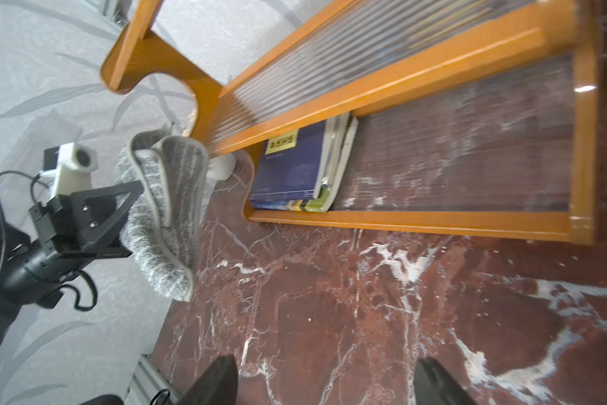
<question>Is the gripper's aim off the bookshelf near <406, 221> by no more than 4.1 cm?</question>
<answer>No.</answer>
<question>My fingers vs the cloth near <165, 201>: how far apart, left to right? Tell me briefly.</question>
<answer>Roughly 18.7 cm left.</answer>
<question>Guess how far the cloth near <165, 201> is from the lens. Answer in a sentence.</question>
<answer>Its depth is about 32.3 cm.</answer>
<question>What's the along-axis gap between the gripper tips and the bookshelf near <406, 221>? Tell me briefly.</question>
<answer>Looks like 18.9 cm.</answer>
